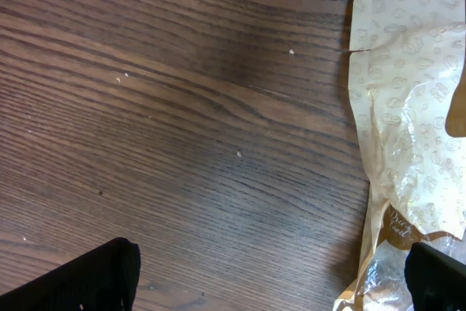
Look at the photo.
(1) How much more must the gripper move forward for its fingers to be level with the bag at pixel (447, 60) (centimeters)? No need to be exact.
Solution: ~5 centimeters
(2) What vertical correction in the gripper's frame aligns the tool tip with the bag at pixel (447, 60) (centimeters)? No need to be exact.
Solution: up by 6 centimeters
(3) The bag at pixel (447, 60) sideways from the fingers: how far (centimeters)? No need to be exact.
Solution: right by 7 centimeters
